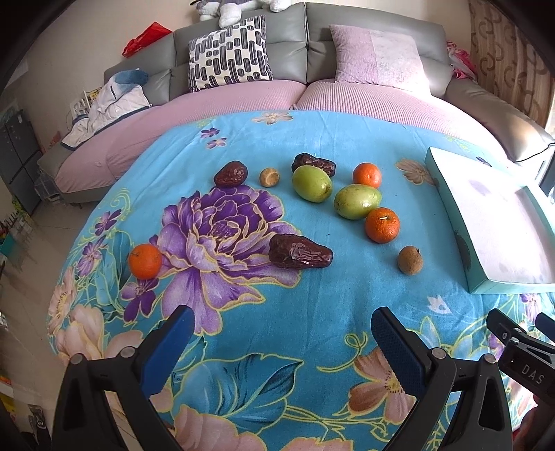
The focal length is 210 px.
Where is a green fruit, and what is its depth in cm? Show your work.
Position in the image: (313, 184)
Opposite edges: (299, 195), (324, 171)
Apparent size = sqrt((324 - 299)^2 + (195 - 171)^2) = 35 px
True size: about 3.9 cm
Distance from the camera = focal length * true size / apparent size = 210 * 3.9 / 35 = 23.4 cm
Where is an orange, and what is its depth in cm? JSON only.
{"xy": [382, 226], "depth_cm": 18.0}
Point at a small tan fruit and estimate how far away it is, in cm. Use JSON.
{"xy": [409, 260], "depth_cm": 16.2}
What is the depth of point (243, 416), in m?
0.113
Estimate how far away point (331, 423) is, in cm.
10.5
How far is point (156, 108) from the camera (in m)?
0.730
